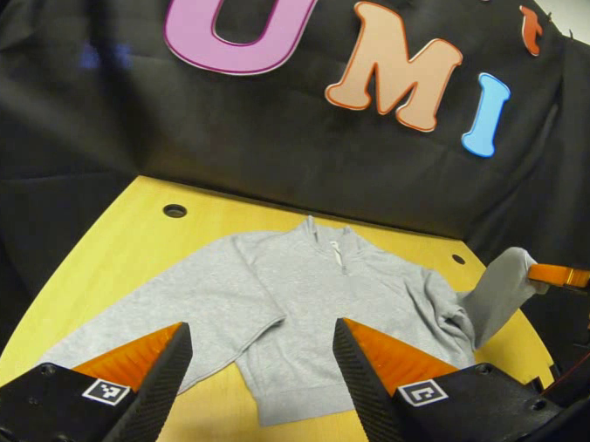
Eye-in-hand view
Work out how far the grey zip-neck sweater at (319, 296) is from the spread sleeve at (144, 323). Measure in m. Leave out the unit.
0.298

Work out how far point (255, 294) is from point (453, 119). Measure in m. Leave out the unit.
0.666

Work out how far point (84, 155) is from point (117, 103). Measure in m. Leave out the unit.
0.159

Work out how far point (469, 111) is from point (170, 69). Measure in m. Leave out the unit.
0.744

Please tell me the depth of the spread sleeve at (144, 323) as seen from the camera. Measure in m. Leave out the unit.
0.320

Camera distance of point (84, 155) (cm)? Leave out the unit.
49.1

